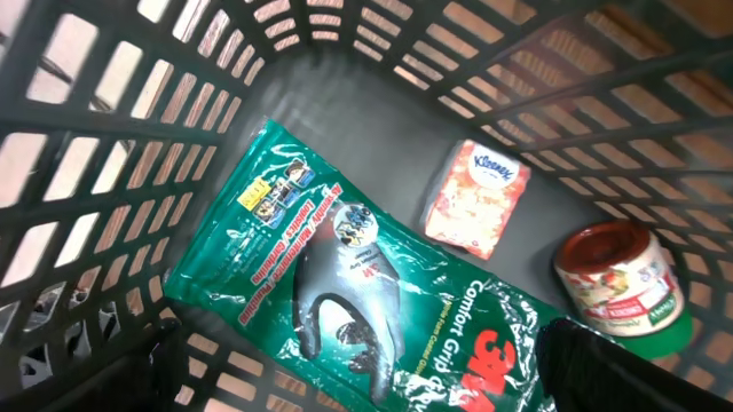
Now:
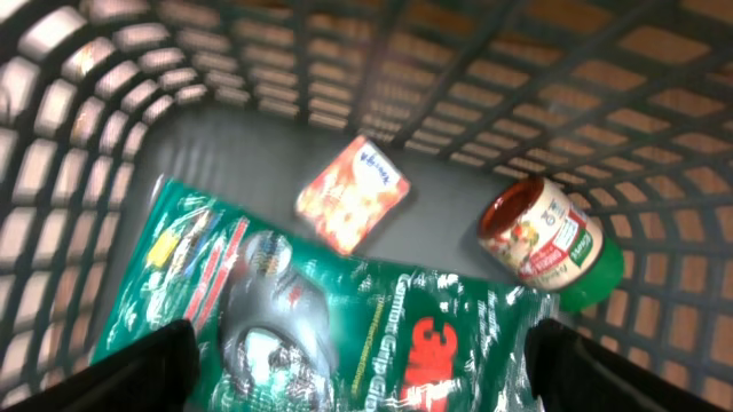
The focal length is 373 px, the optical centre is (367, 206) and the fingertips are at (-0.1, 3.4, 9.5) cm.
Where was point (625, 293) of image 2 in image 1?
[679, 357]
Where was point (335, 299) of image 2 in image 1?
[408, 287]
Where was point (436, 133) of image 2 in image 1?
[567, 159]
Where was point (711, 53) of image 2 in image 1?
out of view
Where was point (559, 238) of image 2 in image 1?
[646, 296]
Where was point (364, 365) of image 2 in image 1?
[426, 360]
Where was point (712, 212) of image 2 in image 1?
out of view
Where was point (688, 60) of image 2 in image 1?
out of view
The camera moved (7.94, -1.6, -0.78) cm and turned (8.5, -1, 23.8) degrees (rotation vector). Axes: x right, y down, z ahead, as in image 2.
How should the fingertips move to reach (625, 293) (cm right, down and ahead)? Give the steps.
Same point in image 1: (679, 357)
Lens distortion: small
With the camera's turn undone = (679, 357) rotated by (-8.5, 1, -23.8) degrees = (754, 273)
Disparity in x = 754 − 625 = 129 px
Pixels from centre = 754 − 367 = 387 px
Depth = (focal length × move right − pixels from centre × move ahead) / disparity = (373 × 7.94 − 387 × (-0.78)) / 129 = (2961.62 − (-301.86)) / 129 = 3263.48 / 129 = 25.3 cm
Right of the camera ≈ 17.8 cm
Down from the camera ≈ 6.0 cm
From the fingertips = (right, down, depth) − fingertips = (17.8, 6.0, 25.3) − (-0.1, 3.4, 9.5) = (17.9, 2.6, 15.8) cm
Between the fingers? no
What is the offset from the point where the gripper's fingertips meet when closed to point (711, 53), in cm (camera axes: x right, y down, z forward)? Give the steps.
Same point in image 1: out of view, so can't triangulate
Depth ≈ 11.9 cm
Right of the camera = (x − centre x) × depth / focal length = (711 − 367) × 11.9 / 373 = 11.0 cm
Down from the camera = (y − centre y) × depth / focal length = (53 − 206) × 11.9 / 373 = -4.9 cm
From the fingertips = (right, down, depth) − fingertips = (11.0, -4.9, 11.9) − (-0.1, 3.4, 9.5) = (11.1, -8.3, 2.4) cm
Between the fingers? no
